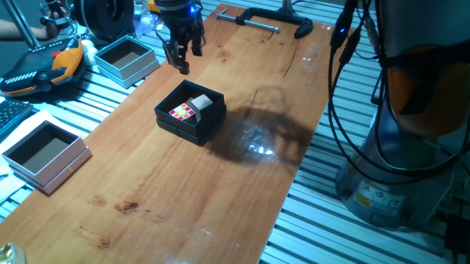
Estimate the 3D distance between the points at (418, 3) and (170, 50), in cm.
47.9
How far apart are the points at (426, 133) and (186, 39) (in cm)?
51.0
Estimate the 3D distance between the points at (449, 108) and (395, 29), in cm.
13.0
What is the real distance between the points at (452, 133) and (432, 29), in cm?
15.0
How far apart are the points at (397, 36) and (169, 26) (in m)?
0.45
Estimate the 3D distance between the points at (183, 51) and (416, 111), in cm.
49.1
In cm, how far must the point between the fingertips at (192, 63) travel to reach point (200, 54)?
3.7
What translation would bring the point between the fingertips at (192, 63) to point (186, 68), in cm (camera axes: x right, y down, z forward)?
-0.9, 2.0, -4.1
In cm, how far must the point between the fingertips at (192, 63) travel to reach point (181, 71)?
4.9
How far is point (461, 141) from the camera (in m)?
0.48
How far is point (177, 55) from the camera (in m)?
0.74
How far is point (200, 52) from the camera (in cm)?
84.5
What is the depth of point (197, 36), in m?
0.79
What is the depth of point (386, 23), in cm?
47.9
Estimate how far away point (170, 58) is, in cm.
75.7
